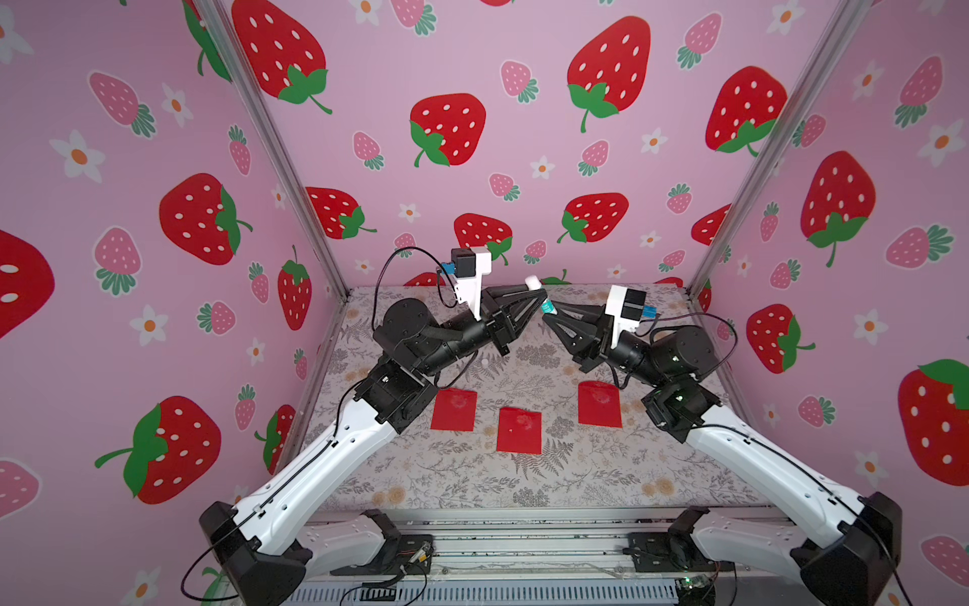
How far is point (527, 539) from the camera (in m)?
0.788
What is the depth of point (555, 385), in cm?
101.4
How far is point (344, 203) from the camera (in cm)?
102.7
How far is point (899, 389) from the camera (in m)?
0.619
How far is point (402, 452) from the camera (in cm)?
89.4
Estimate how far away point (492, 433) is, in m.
0.928
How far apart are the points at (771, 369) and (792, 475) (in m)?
0.582
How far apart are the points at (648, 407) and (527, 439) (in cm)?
42.8
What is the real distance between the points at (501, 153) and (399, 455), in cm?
79.1
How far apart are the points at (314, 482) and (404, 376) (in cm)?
15.7
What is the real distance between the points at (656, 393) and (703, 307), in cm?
85.2
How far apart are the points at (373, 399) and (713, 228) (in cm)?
107.7
